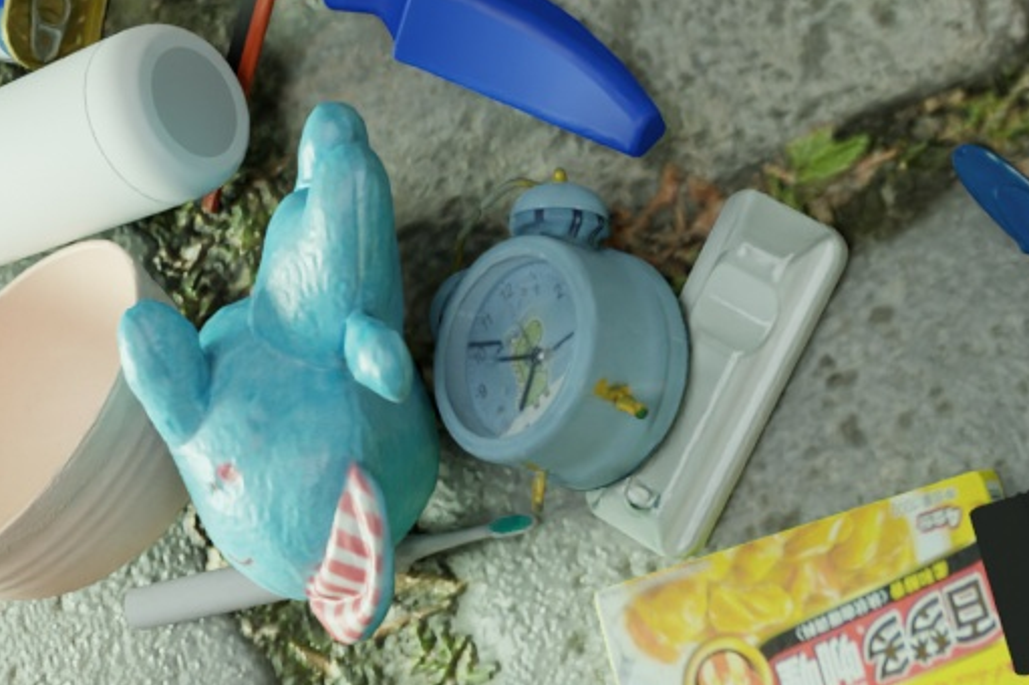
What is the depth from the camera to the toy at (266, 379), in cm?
65.3
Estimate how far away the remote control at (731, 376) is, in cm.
66.6
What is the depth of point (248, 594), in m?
0.72
